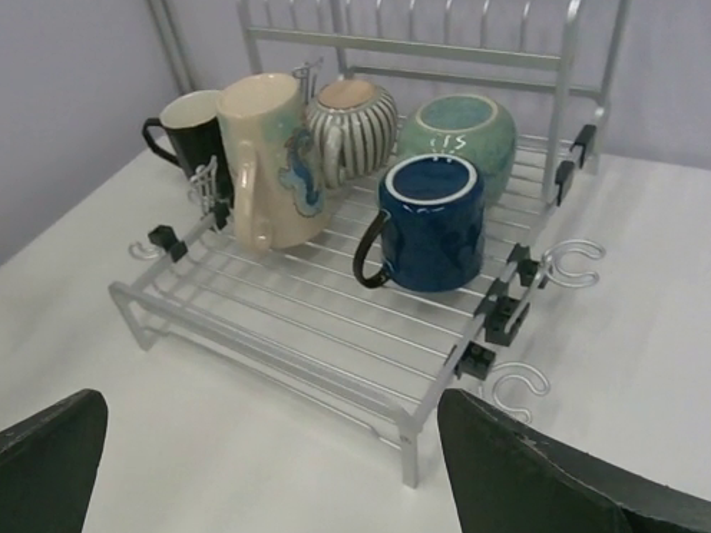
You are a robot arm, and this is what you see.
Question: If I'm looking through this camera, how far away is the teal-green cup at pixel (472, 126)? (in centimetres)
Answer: It's roughly 48 centimetres from the lens.

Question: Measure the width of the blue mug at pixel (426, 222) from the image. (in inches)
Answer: I'd say 3 inches.

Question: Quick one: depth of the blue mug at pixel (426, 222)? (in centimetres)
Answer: I'd say 43 centimetres.

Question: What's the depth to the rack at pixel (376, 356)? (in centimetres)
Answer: 50 centimetres from the camera.

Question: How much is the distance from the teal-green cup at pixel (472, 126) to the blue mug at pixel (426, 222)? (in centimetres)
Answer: Looks like 12 centimetres.

